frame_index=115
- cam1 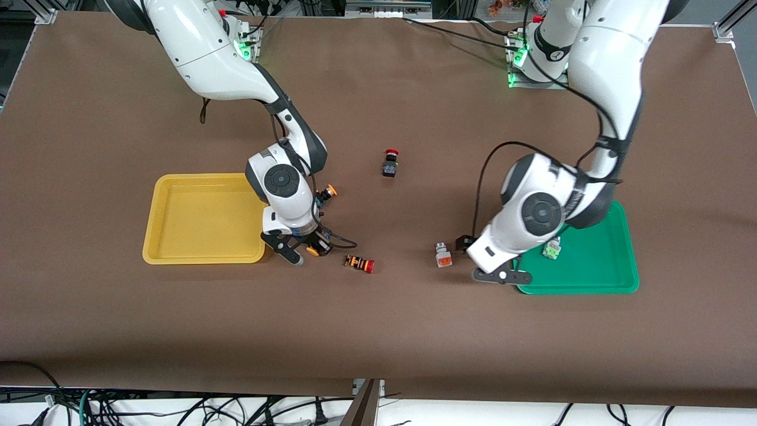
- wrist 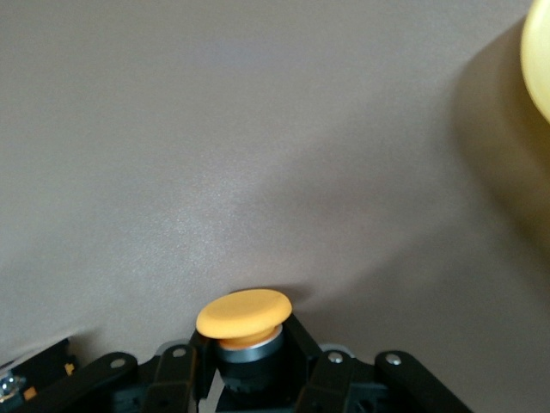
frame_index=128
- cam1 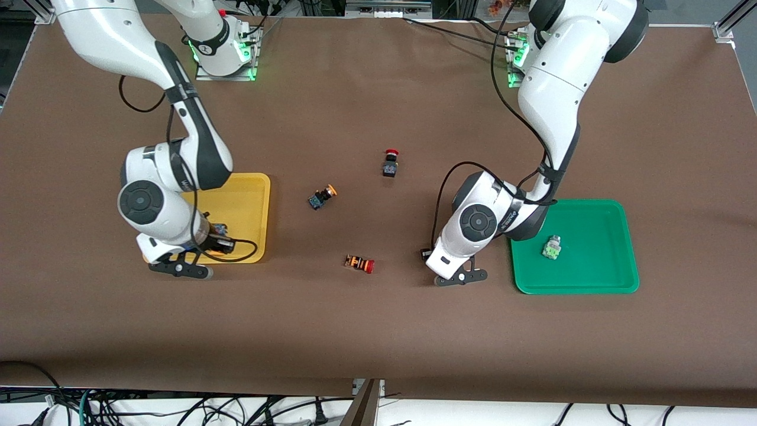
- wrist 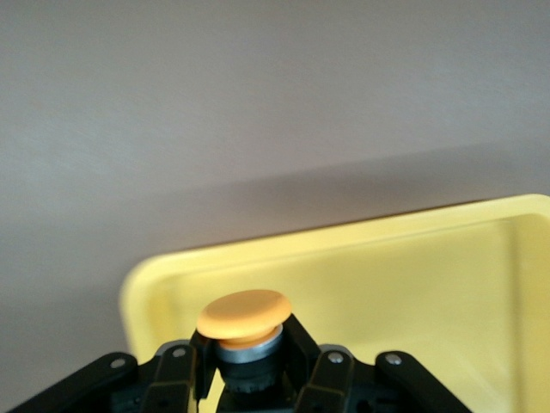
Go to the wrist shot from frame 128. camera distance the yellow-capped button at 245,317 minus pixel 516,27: -12.4 centimetres
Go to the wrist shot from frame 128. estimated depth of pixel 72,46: 23.5 centimetres
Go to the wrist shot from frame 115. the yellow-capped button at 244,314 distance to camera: 13.0 centimetres
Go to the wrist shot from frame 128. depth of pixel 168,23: 23.7 centimetres
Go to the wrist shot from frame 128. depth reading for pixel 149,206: 25.3 centimetres
